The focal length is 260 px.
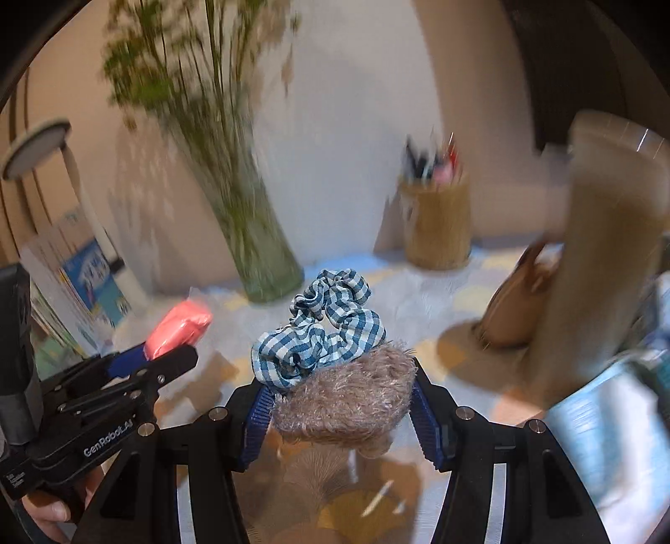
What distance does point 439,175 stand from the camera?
0.248 meters

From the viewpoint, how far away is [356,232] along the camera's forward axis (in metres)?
0.378

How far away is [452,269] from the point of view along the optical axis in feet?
0.977

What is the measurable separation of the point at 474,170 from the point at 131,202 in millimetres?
591

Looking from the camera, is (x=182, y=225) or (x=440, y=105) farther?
(x=182, y=225)

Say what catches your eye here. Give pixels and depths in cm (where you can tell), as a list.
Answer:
- patterned tablecloth (419,301): 27.0 cm
- tan bag (515,310): 16.7 cm
- fuzzy grey-brown scrunchie (348,402): 8.5 cm
- blue-and-white checked scrunchie (323,331)
- woven pen holder (438,222): 26.7 cm

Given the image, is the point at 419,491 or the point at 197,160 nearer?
the point at 419,491

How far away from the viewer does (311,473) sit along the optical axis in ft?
0.514

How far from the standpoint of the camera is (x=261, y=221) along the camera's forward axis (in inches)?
12.54

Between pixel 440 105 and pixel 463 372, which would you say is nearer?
pixel 463 372

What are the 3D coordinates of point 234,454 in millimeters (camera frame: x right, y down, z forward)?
(-30, 46, 60)

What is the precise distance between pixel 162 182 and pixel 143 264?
202 millimetres

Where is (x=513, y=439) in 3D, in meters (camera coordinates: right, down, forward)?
(0.058, 0.047, 0.060)

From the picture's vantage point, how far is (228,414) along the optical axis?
0.241 feet

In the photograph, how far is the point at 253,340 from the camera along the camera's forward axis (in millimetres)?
290

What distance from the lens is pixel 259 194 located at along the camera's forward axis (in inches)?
11.67

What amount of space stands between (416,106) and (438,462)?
0.360m

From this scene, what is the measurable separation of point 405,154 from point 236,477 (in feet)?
1.322
